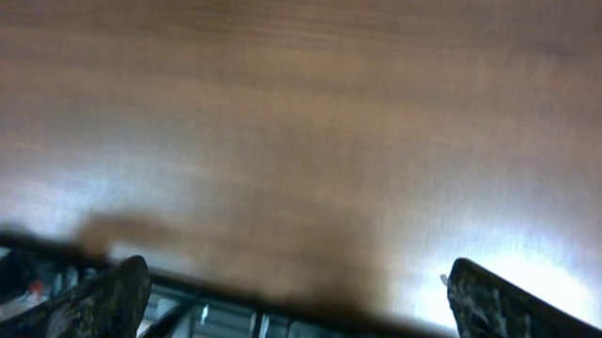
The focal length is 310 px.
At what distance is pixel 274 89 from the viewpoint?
1.175ft

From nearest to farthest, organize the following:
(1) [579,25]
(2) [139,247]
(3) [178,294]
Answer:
(1) [579,25] < (3) [178,294] < (2) [139,247]

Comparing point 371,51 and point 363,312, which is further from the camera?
point 363,312

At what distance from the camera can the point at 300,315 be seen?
380mm

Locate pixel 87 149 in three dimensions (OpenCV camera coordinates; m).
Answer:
(-0.298, -0.025, 0.426)

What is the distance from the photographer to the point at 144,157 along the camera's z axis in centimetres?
40.7

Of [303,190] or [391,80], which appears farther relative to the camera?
[303,190]

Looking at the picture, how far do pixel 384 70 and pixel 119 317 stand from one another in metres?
0.320

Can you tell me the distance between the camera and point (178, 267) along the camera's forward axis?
0.413 m

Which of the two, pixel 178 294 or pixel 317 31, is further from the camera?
pixel 178 294

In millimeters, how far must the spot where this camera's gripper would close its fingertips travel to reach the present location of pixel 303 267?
292

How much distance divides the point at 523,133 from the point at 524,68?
65 mm

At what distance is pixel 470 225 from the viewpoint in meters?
0.326

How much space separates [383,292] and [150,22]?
1.438 feet

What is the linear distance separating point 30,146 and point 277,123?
15.10 inches

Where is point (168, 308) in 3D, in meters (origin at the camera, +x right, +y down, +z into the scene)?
(-0.169, 0.184, 0.396)

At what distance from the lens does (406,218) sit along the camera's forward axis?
13.37 inches

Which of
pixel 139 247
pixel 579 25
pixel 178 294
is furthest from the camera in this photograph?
pixel 139 247

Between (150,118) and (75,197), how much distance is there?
6.86 inches

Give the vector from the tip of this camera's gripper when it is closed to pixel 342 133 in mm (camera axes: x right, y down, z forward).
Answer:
(50, -73, 251)

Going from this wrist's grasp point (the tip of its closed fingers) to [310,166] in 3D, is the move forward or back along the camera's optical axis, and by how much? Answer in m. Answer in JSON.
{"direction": "forward", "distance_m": 0.263}

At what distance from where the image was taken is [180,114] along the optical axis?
388 mm

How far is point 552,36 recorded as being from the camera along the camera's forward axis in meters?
0.292

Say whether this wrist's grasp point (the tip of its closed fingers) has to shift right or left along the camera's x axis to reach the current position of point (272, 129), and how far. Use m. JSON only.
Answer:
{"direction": "left", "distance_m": 0.031}

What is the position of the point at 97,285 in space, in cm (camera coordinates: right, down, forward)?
(-4.9, 2.9, 7.3)

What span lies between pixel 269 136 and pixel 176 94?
0.442ft

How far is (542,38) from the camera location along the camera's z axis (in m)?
0.294
